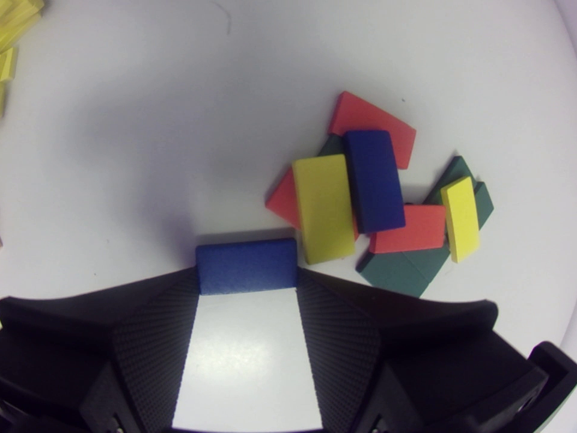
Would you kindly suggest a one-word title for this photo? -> Blocks
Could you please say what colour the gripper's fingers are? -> The gripper's fingers are black.
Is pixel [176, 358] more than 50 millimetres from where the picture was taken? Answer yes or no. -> Yes
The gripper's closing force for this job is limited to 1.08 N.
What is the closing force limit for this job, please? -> 1.08 N
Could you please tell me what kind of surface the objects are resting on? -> A plain white surface
